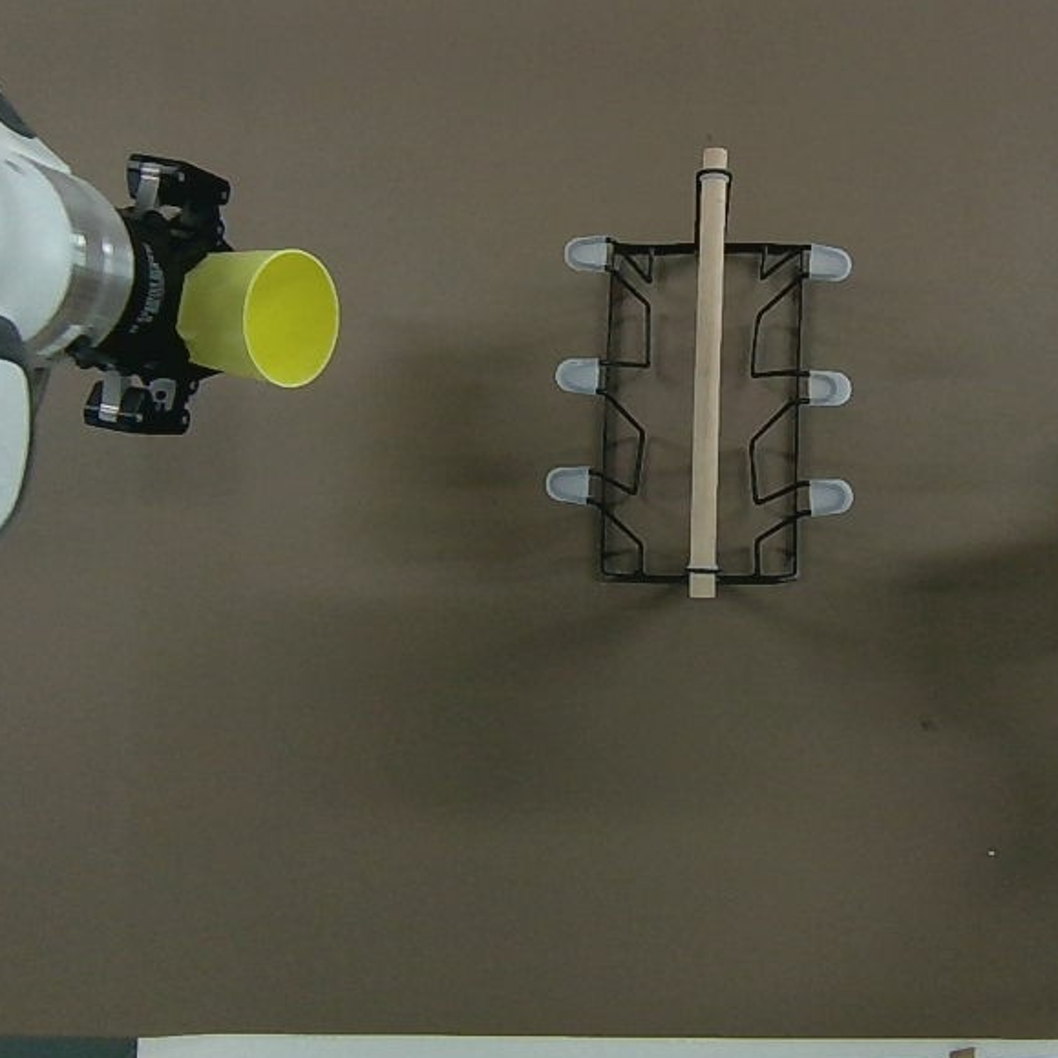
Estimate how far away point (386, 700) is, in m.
0.838
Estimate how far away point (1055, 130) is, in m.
0.881
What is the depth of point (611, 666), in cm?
84.0
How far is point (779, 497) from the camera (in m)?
0.842
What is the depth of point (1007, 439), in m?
0.851
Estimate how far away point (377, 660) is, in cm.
84.1
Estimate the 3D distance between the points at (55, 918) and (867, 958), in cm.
52.9
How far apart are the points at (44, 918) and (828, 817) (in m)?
0.516
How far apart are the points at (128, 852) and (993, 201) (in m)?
0.726
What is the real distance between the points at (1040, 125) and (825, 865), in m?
0.527
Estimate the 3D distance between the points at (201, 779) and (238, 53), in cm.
49.9
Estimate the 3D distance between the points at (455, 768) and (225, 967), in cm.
19.3
